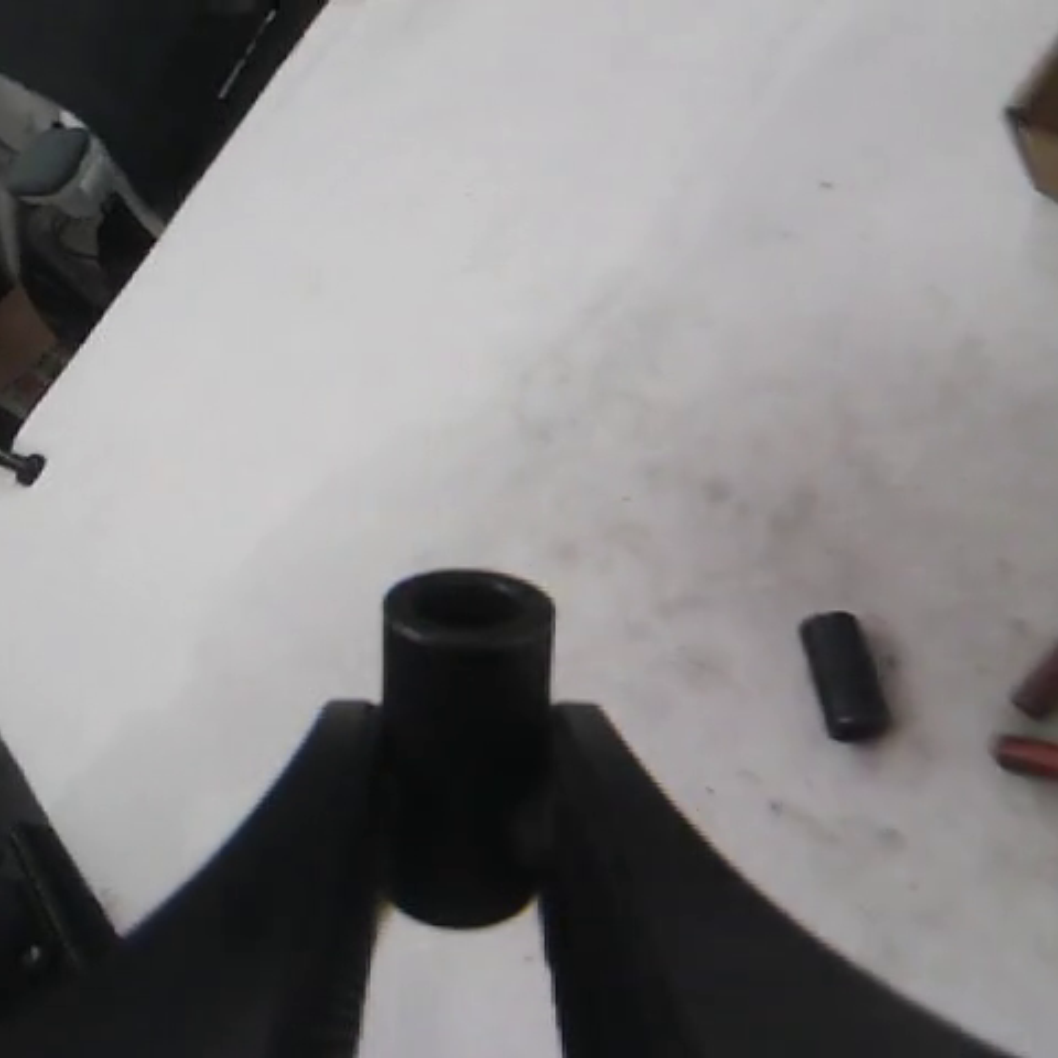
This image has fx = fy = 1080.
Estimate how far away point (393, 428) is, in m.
0.500
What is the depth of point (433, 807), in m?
0.106
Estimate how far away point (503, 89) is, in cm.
57.5
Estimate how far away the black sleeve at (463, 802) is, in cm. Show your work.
Actual span ≈ 3.6 cm
Endpoints: (460, 929), (469, 570)
Span in pixels = √((469 - 460)² + (929 - 570)²) = 359 px
Distance from the camera = focal length · actual span / span in pixels = 1080 · 3.6 / 359 = 10.8 cm
